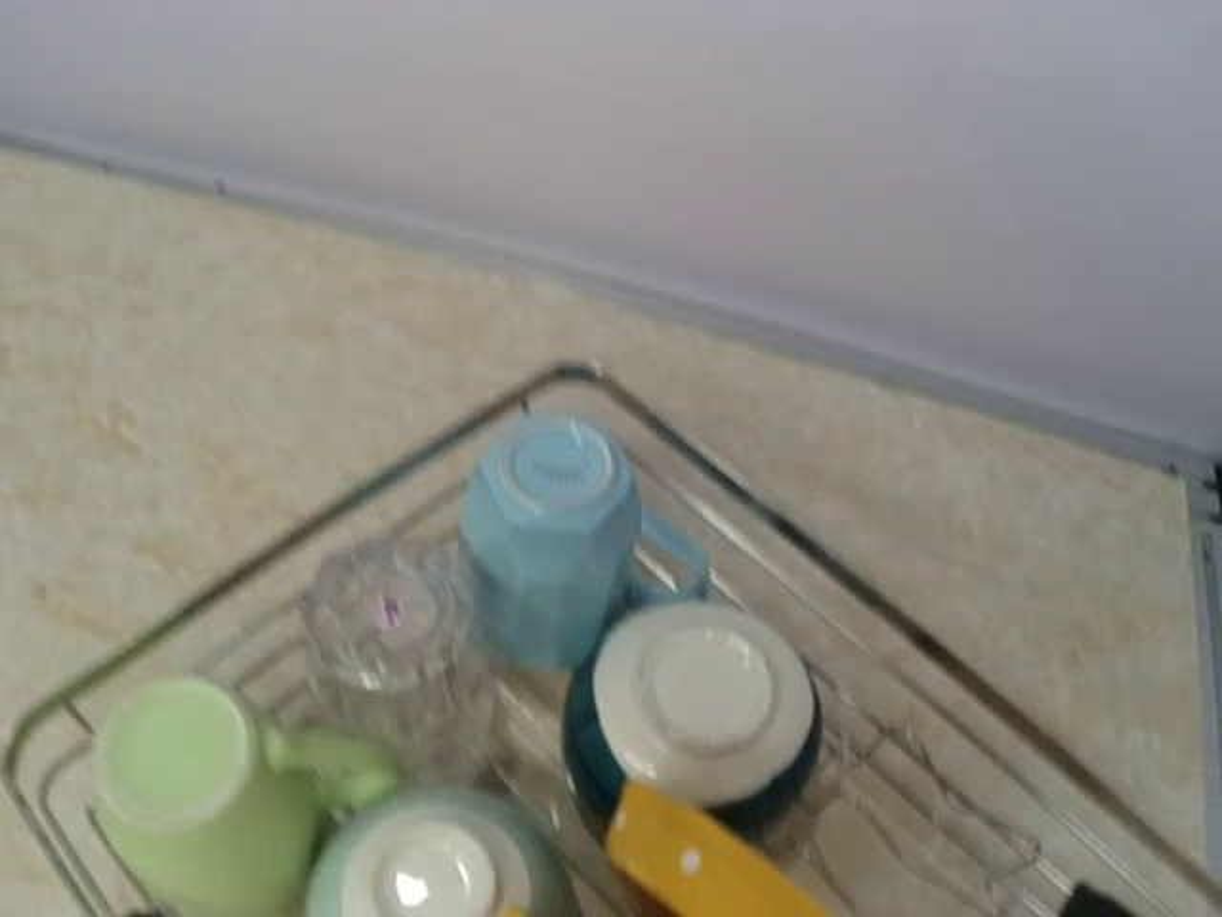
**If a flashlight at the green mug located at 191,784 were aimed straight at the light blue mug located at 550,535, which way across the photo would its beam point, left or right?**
Right

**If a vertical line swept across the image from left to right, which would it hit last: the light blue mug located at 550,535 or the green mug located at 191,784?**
The light blue mug

